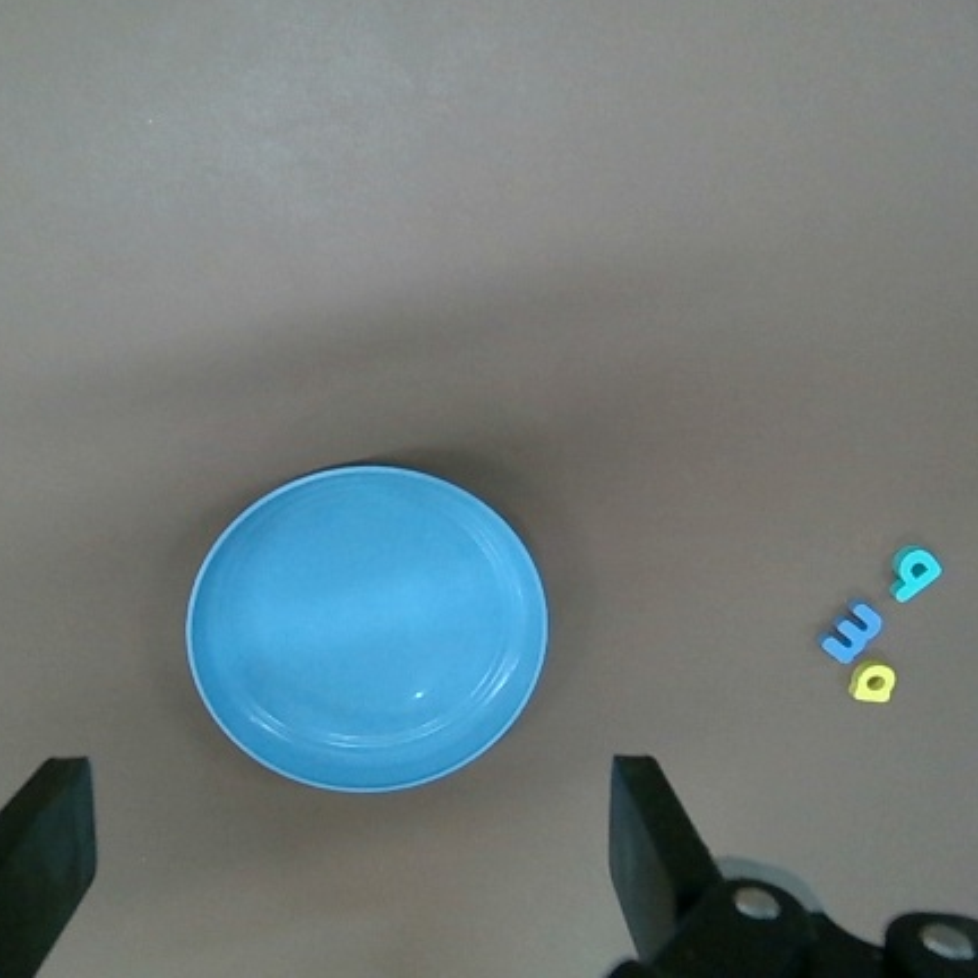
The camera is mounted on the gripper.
Prompt: Ignore everything else; how wide is the blue plate @ (370, 616)?
A. 97 millimetres
B. 196 millimetres
Response: B.

Prompt: I'd like the distance from the camera to the blue plate @ (370, 616).
A. 1086 millimetres
B. 230 millimetres
C. 500 millimetres
D. 106 millimetres
Response: C.

